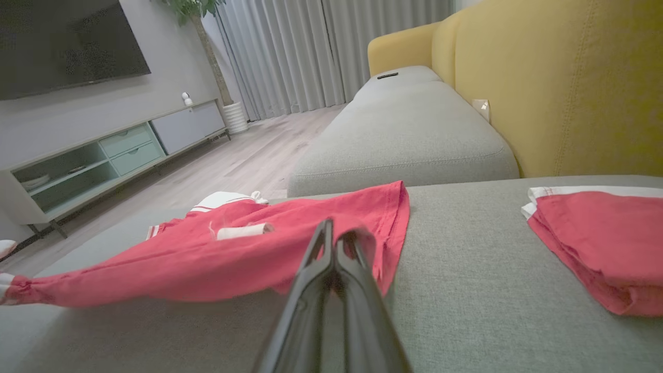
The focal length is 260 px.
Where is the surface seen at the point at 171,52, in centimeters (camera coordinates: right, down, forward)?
(-176.8, -170.8, 275.0)

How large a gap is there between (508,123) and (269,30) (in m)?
3.761

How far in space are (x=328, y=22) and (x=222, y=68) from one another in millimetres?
1593

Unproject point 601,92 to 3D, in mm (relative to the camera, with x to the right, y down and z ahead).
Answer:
(415, -176, 369)

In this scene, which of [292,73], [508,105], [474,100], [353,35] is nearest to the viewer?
[508,105]

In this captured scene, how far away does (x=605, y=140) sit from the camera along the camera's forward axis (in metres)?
0.397

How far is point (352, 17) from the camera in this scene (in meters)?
3.107

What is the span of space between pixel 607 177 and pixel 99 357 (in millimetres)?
637

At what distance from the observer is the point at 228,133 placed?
10.245 feet

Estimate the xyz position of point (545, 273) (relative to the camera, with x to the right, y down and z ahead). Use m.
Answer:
(0.177, 0.055, 0.206)

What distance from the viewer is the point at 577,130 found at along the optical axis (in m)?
0.412

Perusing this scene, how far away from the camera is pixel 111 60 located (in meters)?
2.068

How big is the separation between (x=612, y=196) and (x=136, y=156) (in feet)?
8.486

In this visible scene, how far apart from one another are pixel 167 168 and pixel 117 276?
281.0 centimetres

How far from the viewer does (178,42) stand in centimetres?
284.8

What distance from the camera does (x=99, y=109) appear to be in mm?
2054

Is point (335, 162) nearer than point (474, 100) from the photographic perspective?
Yes

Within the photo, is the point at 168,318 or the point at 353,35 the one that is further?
the point at 353,35

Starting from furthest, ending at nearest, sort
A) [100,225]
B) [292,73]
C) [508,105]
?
[292,73] > [100,225] > [508,105]

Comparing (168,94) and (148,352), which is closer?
(148,352)

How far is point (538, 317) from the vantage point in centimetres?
17.7

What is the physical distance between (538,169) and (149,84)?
3.219 m

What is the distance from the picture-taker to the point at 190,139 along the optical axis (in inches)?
99.16
